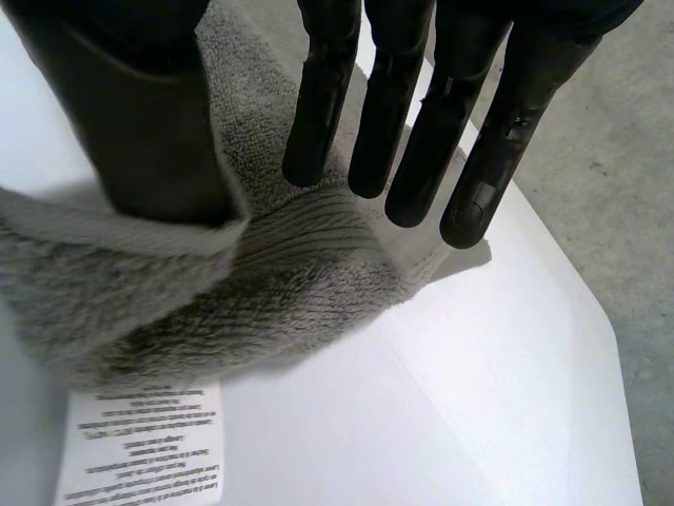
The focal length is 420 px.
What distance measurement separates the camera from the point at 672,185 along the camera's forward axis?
579mm

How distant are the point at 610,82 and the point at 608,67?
0.020 m

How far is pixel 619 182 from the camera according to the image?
608 millimetres

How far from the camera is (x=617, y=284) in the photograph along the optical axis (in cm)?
65.5

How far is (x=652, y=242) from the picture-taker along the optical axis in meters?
0.614

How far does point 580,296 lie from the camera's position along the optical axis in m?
0.597

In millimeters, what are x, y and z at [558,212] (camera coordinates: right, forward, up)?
(361, 661, 59)

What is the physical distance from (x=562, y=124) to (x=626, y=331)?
35.3 cm

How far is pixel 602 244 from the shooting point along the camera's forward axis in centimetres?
64.6

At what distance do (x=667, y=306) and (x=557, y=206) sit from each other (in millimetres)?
223

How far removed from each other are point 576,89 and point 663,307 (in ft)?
1.184

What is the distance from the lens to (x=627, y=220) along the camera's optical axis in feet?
2.034

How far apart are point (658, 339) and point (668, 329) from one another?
0.076 ft

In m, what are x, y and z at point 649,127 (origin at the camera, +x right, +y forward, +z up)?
(0.438, 0.570, 0.170)

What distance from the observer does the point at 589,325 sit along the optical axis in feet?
1.803

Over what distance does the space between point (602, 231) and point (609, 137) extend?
0.143 metres

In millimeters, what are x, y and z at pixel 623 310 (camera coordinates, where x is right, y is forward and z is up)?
(470, 664, -98)

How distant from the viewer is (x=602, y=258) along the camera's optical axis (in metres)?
0.653
